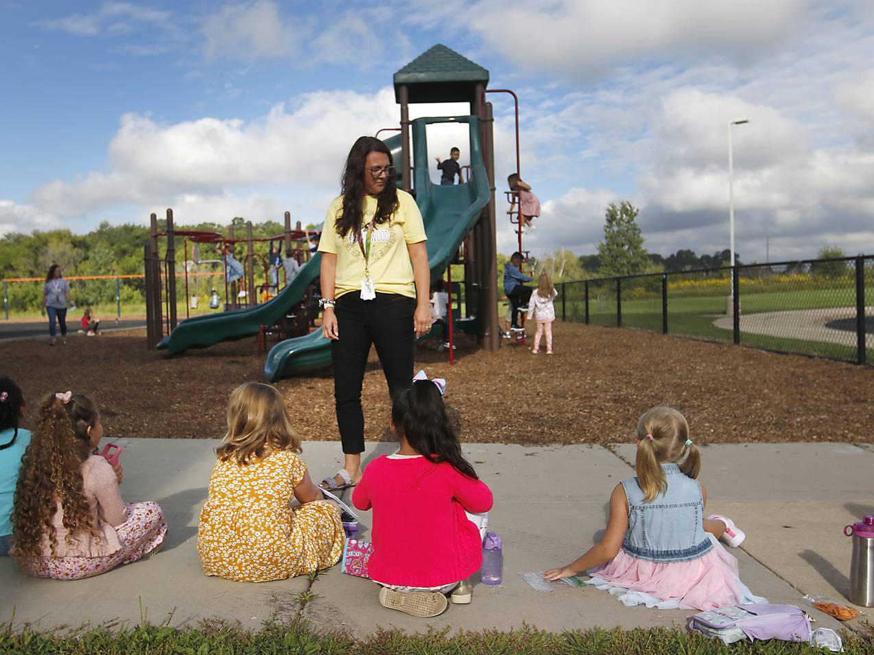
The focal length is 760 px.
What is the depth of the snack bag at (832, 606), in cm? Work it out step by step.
Edge pixels: (804, 598), (861, 614)
True size ≈ 21.2 cm
Size in the image = √((861 - 804)² + (614 - 598)²) = 59 px
Depth = focal length × true size / size in the image = 760 × 21.2 / 59 = 273.1 cm
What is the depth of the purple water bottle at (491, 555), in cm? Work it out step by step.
Edge pixels: (493, 532), (490, 585)
True size ≈ 21.7 cm
Size in the image = √((493 - 490)² + (585 - 532)²) = 53 px
Depth = focal length × true size / size in the image = 760 × 21.7 / 53 = 311.2 cm
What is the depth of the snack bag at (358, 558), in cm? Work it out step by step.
Edge pixels: (360, 539), (354, 576)
True size ≈ 15.9 cm
Size in the image = √((360 - 354)² + (576 - 539)²) = 37 px
Depth = focal length × true size / size in the image = 760 × 15.9 / 37 = 326.6 cm
